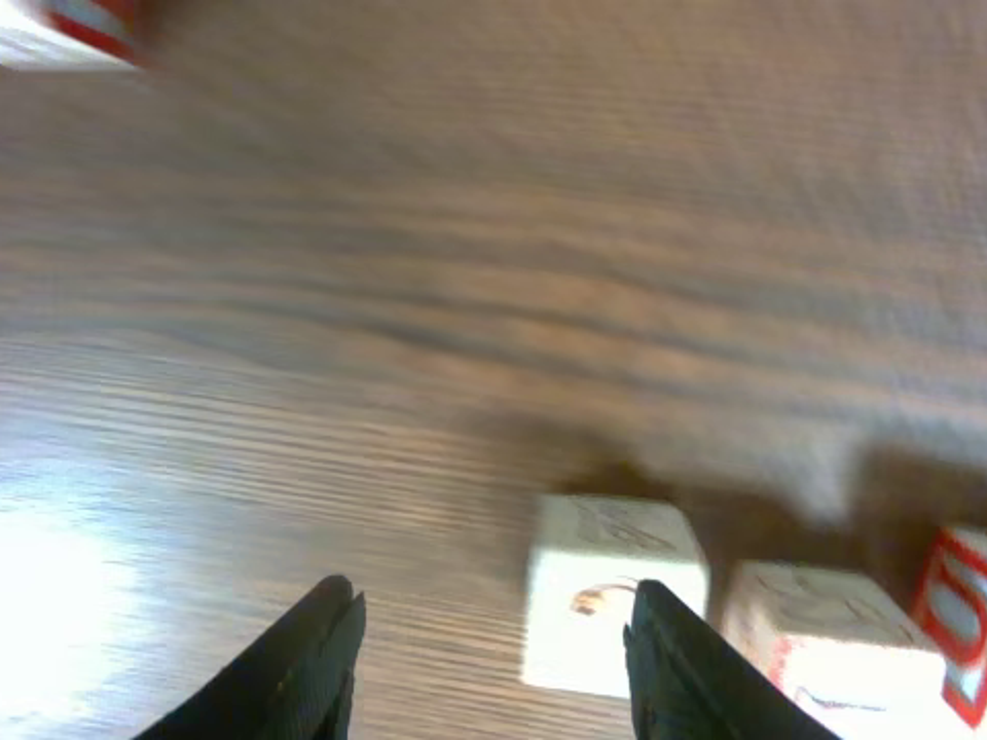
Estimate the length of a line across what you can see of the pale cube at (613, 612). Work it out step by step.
True size ≈ 4.0 cm
Opposite edges: (607, 694), (623, 498)
Size in pixels = √((623 - 607)² + (694 - 498)²) = 197 px
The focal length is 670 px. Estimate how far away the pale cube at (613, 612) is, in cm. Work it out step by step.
Depth = focal length × true size / size in pixels = 670 × 4.0 / 197 = 13.6 cm
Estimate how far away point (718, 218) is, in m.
0.139
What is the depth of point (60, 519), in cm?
16.5
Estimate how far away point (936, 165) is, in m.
0.133
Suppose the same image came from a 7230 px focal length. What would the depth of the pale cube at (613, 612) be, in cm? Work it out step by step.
Depth = focal length × true size / size in pixels = 7230 × 4.0 / 197 = 146.8 cm
